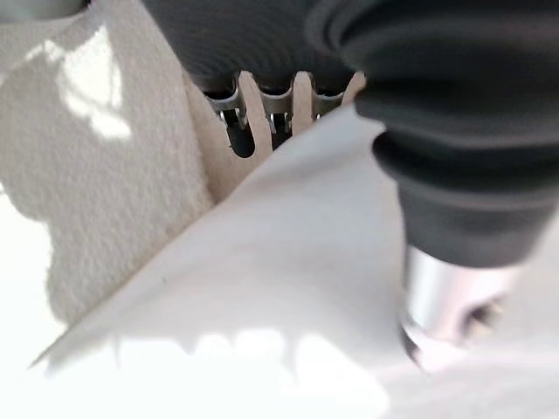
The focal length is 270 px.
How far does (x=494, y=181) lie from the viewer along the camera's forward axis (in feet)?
0.22

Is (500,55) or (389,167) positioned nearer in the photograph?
(500,55)

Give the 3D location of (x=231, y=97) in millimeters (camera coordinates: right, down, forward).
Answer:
(-23, -58, 124)

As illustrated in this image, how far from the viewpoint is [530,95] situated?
55mm

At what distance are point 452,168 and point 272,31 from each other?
6.1 cm

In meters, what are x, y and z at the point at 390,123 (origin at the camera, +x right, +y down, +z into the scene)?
(0.028, -0.027, 0.073)

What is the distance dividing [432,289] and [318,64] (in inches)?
3.24

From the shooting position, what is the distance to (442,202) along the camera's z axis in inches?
2.90

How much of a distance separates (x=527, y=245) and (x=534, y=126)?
0.119 feet

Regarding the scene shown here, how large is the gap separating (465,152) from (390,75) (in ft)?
0.09

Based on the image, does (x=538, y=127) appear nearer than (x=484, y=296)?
Yes

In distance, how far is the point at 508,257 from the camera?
0.251 feet

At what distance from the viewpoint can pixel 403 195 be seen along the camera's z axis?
0.270 feet

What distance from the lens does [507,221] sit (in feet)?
0.23

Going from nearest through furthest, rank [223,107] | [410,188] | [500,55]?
[500,55] < [410,188] < [223,107]

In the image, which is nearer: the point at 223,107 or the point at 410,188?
the point at 410,188

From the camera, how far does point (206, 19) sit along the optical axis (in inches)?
3.06

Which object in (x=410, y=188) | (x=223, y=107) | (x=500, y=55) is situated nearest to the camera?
(x=500, y=55)

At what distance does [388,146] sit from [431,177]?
1.5 cm

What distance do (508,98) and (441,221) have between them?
3.2 centimetres

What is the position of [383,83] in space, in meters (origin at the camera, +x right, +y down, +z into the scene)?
(0.026, -0.036, 0.070)

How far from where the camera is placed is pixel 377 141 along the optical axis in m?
0.08

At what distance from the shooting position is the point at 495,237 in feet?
0.24
